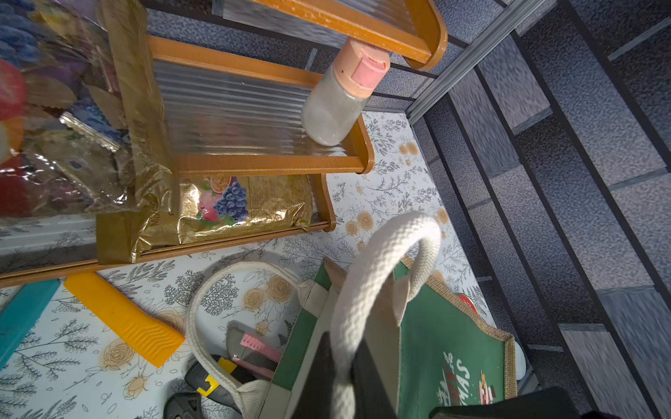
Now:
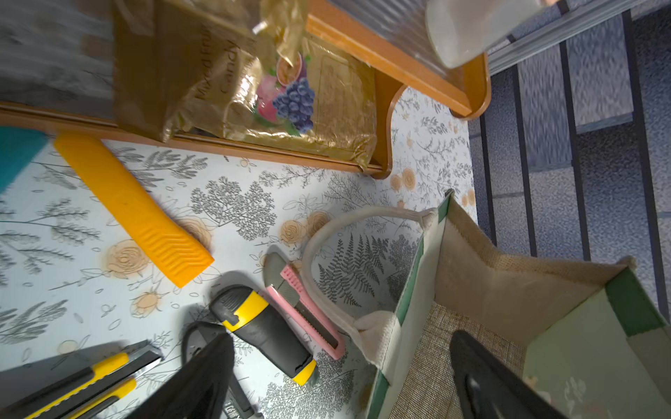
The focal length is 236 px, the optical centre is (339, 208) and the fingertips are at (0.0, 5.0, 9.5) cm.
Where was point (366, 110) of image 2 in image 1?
[293, 186]
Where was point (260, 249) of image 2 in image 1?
[227, 320]
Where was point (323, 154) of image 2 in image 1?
[265, 229]
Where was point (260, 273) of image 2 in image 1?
[225, 343]
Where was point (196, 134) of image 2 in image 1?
[158, 248]
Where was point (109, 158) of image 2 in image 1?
[101, 282]
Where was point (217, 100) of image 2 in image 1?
[168, 221]
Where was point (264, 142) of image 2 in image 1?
[212, 237]
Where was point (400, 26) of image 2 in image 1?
[277, 138]
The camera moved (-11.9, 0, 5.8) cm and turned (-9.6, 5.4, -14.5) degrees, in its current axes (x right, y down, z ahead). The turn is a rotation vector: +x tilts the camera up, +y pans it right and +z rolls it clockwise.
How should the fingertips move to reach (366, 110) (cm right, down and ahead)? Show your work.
Same point in image 1: (293, 186)
Lens distortion: small
With the camera's turn undone = (293, 186) rotated by (9.6, -5.4, 14.5) degrees = (280, 130)
Disparity in x = 280 - 366 = -86 px
Pixels from centre = 280 - 339 = -59 px
Depth = (focal length × move right - pixels from centre × move ahead) / disparity = (236 × (-11.9) - (-59) × 5.8) / (-86) = (-2808.4 - (-342.2)) / (-86) = -2466.2 / (-86) = 28.7 cm
Right of the camera ≈ 3.4 cm
Down from the camera ≈ -11.1 cm
Offset = (right, down, depth) - fingertips = (3.4, -11.1, 28.7) - (0.0, 5.0, 9.5) = (3.4, -16.1, 19.2) cm
If I closed now, would that point be between the fingertips? no
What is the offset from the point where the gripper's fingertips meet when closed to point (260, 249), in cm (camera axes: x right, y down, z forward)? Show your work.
Same point in image 1: (227, 320)
Lens distortion: small
With the camera's turn undone = (227, 320) rotated by (9.6, -5.4, 14.5) degrees = (185, 246)
Disparity in x = 185 - 260 = -75 px
Pixels from centre = 185 - 339 = -154 px
Depth = (focal length × move right - pixels from centre × move ahead) / disparity = (236 × (-11.9) - (-154) × 5.8) / (-75) = (-2808.4 - (-893.2)) / (-75) = -1915.2 / (-75) = 25.5 cm
Right of the camera ≈ -8.5 cm
Down from the camera ≈ 4.2 cm
Offset = (right, down, depth) - fingertips = (-8.5, 4.2, 25.5) - (0.0, 5.0, 9.5) = (-8.5, -0.8, 16.0) cm
If I closed now, would that point be between the fingertips? no
